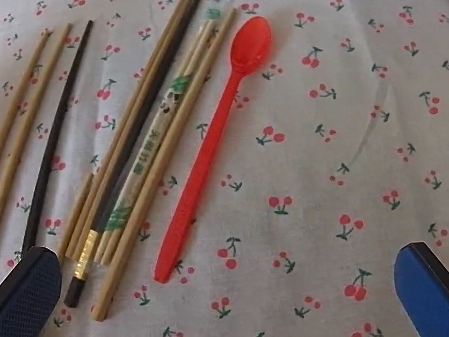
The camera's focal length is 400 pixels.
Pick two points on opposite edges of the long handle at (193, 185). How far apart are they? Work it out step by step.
Actual size ≈ 14.4 cm
Edges: (159, 281), (234, 71)
Apparent size = √((234 - 159)² + (281 - 71)²) = 223 px
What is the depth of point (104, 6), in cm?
32.2
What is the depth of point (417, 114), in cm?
24.1
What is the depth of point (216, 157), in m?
0.25
